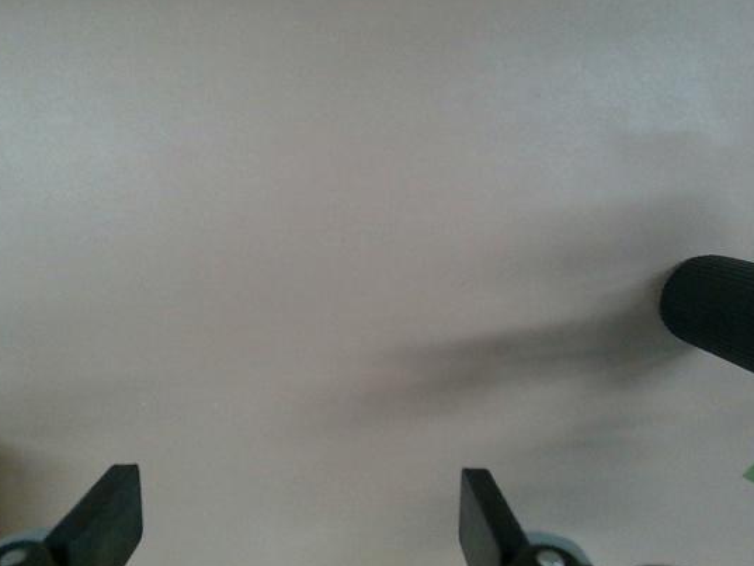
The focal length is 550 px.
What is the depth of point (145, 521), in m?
0.602
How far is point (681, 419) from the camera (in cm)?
59.8
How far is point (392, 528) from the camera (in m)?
0.613
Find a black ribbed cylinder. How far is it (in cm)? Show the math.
Pixel: (723, 304)
Endpoints: (721, 357), (741, 262)
Size in pixels = sqrt((741 - 721)**2 + (357 - 262)**2) = 97 px
Physical size ~ 8.9 cm
Depth = focal length * physical size / size in pixels = 550 * 8.9 / 97 = 50.5 cm
